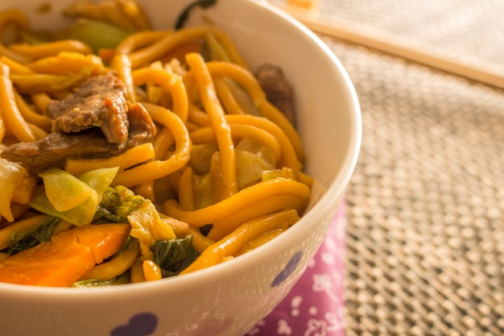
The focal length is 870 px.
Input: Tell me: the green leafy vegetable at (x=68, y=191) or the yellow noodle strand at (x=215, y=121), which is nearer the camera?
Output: The green leafy vegetable
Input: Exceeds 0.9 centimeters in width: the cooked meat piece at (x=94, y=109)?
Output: Yes
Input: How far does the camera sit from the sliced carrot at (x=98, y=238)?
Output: 25.5 centimeters
